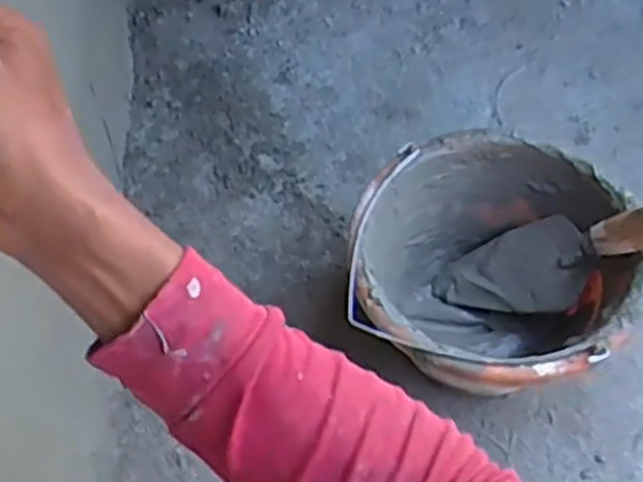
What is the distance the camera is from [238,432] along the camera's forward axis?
1.197ft

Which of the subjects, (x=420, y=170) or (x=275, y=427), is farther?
(x=420, y=170)

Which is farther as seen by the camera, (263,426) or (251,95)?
(251,95)

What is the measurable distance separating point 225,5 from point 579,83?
1.564 ft

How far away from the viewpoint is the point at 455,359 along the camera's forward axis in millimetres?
660

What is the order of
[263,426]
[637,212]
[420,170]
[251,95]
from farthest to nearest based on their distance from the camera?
[251,95], [420,170], [637,212], [263,426]

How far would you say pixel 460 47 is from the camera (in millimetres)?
1065

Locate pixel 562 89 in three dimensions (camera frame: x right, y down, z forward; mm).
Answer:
(292, -184, 1016)

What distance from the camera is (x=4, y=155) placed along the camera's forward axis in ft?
1.031

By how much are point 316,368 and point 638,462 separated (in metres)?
0.520

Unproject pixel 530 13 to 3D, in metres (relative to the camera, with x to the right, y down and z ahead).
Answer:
(0.275, -0.300, 1.098)

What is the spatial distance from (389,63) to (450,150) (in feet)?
1.036

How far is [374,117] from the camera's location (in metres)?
1.005

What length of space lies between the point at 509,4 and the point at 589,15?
103 mm

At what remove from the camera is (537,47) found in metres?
1.054

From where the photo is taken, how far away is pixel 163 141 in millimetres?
1002

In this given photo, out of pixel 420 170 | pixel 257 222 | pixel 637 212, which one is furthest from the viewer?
pixel 257 222

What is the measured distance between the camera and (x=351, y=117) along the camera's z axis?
1011 millimetres

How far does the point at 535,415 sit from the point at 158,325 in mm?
548

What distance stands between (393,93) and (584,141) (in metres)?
0.234

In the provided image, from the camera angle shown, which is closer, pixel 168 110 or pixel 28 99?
pixel 28 99

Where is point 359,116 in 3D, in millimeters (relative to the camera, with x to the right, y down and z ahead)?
(46, -152, 1009)

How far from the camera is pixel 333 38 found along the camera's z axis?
1.095 meters
